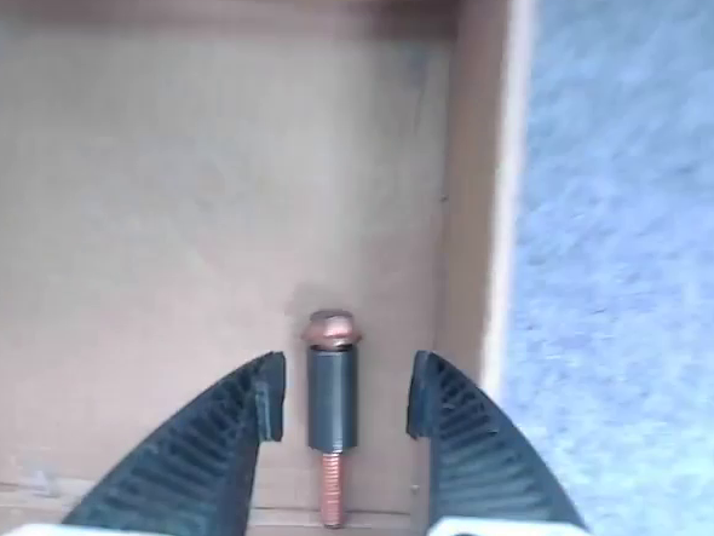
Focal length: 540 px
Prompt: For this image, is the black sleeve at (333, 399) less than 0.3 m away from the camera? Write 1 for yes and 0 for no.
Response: 1

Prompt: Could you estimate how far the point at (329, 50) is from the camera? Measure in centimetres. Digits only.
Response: 19.6

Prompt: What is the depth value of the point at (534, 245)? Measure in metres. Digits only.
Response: 0.194

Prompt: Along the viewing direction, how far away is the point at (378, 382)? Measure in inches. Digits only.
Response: 7.8

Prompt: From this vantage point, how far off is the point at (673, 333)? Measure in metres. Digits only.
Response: 0.193

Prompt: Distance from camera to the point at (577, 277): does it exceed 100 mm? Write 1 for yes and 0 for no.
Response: 1

